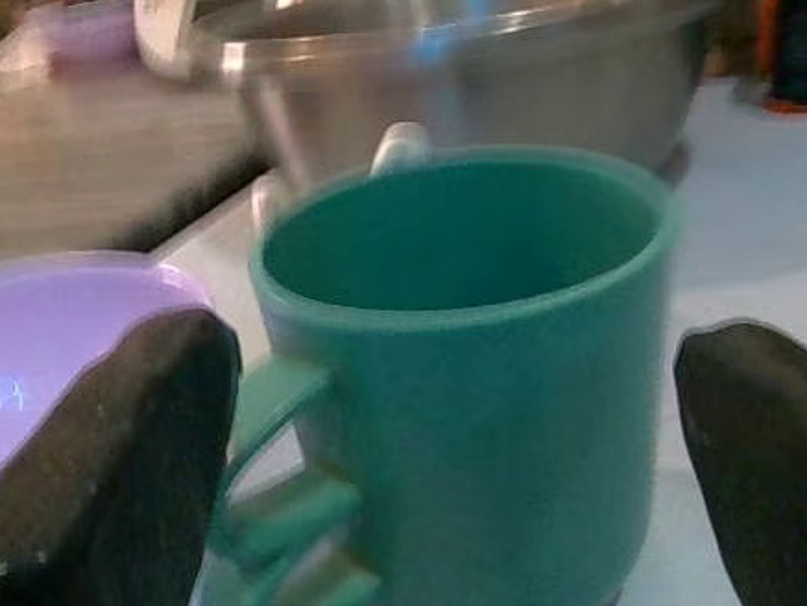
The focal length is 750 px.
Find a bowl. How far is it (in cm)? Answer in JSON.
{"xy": [545, 32], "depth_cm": 25.9}
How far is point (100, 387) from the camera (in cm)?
7.5
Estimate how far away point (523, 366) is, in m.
0.119
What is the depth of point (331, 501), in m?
0.133
